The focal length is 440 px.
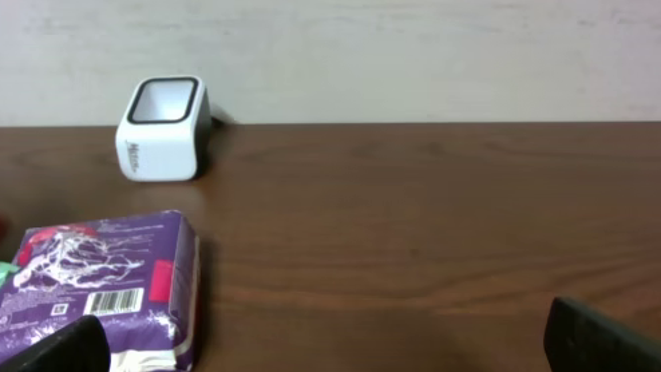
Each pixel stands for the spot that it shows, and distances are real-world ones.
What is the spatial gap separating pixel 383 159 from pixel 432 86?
14.1 cm

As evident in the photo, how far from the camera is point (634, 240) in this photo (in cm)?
38.5

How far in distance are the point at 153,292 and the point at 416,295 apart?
0.623 ft

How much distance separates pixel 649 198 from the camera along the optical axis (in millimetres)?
441

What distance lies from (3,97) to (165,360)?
0.581 m

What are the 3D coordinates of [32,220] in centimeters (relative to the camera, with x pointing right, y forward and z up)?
(-30.4, 43.0, -3.5)

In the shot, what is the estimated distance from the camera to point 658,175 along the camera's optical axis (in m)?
0.477

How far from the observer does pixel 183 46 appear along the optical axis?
575 mm

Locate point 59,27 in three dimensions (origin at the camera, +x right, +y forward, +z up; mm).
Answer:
(-365, 569, 214)

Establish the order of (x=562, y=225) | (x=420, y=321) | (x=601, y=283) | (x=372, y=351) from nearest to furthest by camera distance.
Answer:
(x=372, y=351), (x=420, y=321), (x=601, y=283), (x=562, y=225)

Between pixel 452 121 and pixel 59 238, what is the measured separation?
496 millimetres

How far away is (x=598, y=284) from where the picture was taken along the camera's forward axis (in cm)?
33.9

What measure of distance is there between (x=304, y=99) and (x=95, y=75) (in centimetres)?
29.8

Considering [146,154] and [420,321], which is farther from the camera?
[146,154]

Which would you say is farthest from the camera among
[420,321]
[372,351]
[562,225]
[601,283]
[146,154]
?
[146,154]

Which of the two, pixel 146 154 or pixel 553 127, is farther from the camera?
pixel 553 127

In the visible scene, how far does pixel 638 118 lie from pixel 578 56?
0.133m

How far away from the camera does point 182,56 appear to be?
58.2 centimetres

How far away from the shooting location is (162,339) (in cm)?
25.3

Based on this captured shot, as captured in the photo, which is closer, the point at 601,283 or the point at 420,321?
the point at 420,321

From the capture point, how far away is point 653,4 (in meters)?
0.524

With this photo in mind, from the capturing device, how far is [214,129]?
61.8 centimetres

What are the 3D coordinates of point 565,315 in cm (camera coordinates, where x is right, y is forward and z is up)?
(4.8, 9.0, -2.6)
